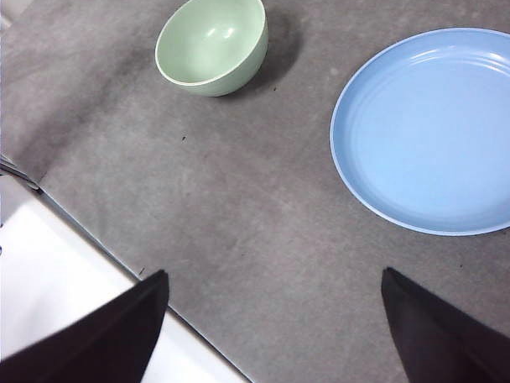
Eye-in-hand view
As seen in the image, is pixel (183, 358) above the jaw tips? No.
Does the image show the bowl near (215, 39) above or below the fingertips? The bowl near (215, 39) appears above the fingertips in the image.
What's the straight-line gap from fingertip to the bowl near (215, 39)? Around 42.6 centimetres to the bowl near (215, 39).
